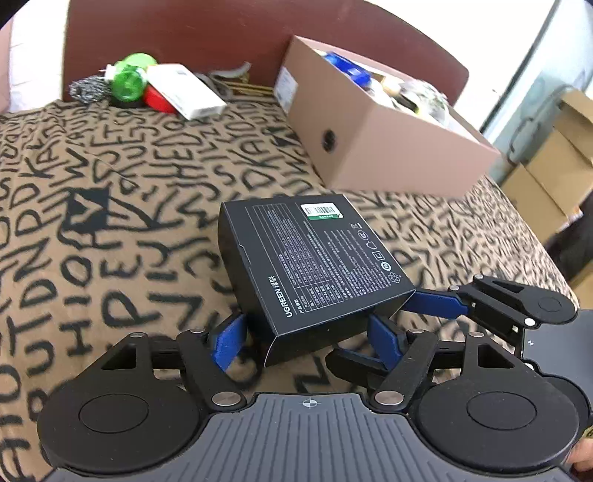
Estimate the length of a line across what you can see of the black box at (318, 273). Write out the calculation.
Physical size ≈ 9.1 cm
Endpoints: (290, 197), (342, 339)
Size in the image = √((342 - 290)² + (339 - 197)²) = 151 px
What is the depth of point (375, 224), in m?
0.29
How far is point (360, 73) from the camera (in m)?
0.28
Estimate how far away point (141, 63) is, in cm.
26.0
